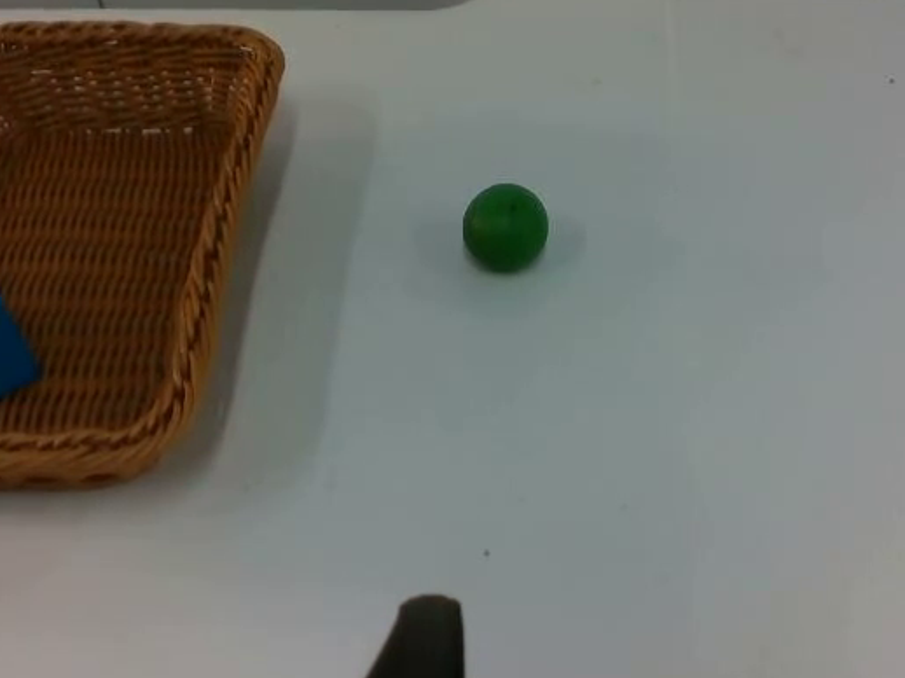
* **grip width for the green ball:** 4 cm
